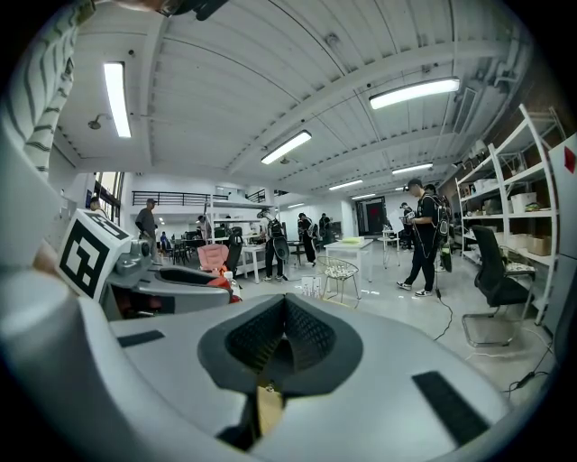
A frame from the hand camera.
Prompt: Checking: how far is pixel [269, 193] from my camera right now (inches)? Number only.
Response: 169.9

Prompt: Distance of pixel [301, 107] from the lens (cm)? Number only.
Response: 156.9

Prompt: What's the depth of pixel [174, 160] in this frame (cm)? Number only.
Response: 242.6

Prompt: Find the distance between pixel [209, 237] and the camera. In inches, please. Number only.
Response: 115.1

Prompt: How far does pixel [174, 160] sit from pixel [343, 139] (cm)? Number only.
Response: 387.2

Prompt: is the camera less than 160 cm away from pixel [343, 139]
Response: Nope.

